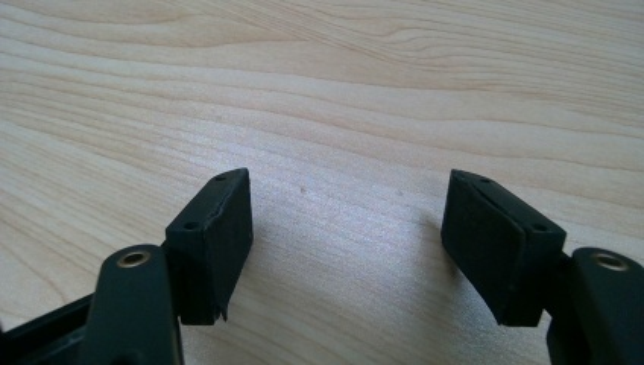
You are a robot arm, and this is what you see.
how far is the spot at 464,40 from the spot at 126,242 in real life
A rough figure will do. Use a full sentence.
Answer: A straight line from the spot at 126,242 to the spot at 464,40 would be 161 mm long.
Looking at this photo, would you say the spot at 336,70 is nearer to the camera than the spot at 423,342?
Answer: Nope
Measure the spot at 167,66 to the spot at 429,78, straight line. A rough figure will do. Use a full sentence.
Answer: In the real scene, the spot at 167,66 and the spot at 429,78 are separated by 113 mm, point to point.
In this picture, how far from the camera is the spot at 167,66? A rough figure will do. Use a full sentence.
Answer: The range from the camera to the spot at 167,66 is 143 mm.
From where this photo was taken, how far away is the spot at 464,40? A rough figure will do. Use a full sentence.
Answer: The distance between the lens and the spot at 464,40 is 152 mm.
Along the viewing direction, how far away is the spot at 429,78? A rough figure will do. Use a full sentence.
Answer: Measured from the camera, the spot at 429,78 is 140 mm away.
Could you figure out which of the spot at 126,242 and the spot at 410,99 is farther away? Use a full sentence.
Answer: Of the two, the spot at 126,242 and the spot at 410,99, the farther is the spot at 410,99.
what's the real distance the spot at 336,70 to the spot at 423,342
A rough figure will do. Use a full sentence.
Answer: Measured point to point, the spot at 336,70 and the spot at 423,342 are 108 mm apart.
